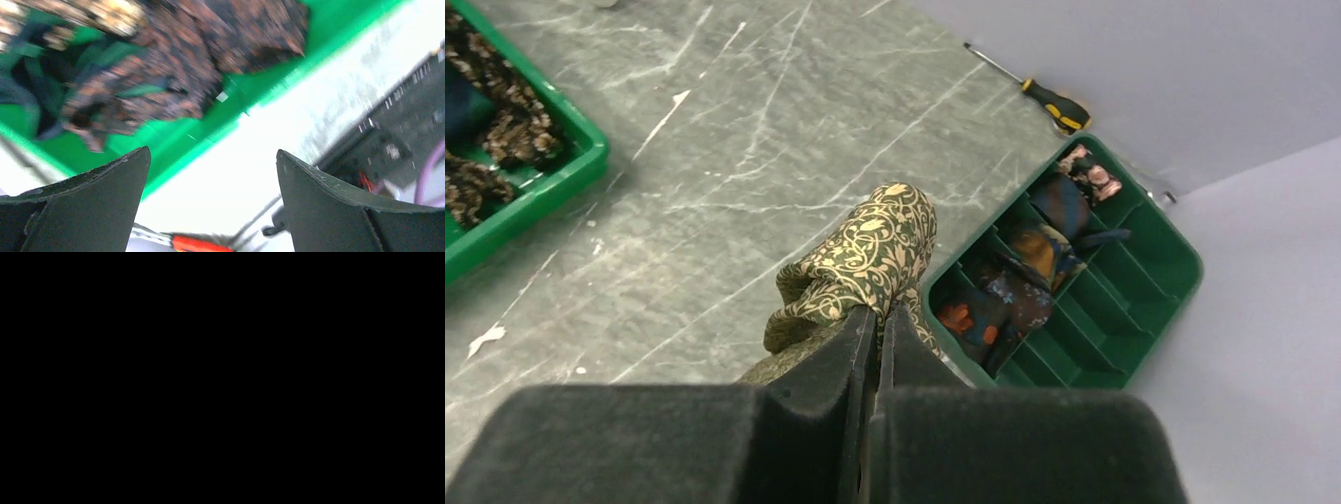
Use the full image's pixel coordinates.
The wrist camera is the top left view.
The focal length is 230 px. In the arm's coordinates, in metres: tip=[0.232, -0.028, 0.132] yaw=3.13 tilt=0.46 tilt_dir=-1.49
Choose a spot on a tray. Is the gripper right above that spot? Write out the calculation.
Tray: at (173, 141)
Spot straight below the gripper: (221, 103)
Offset right in the image ≈ -0.061 m
Offset up in the image ≈ -0.057 m
Image right, in the arm's axes = (cos(yaw), sin(yaw)) = (cos(3.13), sin(3.13)) = (-1.000, 0.012)
Image up, in the arm's axes = (-sin(yaw), cos(yaw)) = (-0.012, -1.000)
Move = offset right × image right + offset up × image up = -0.061 × (-1.000, 0.012) + (-0.057) × (-0.012, -1.000) = (0.062, 0.056) m
Goal = tip + move = (0.232, -0.028) + (0.062, 0.056) = (0.294, 0.028) m
Length of the move = √(0.062² + 0.056²) = 0.084 m
Lined up (within 0.02 m)? 0.084 ≥ 0.02, so no
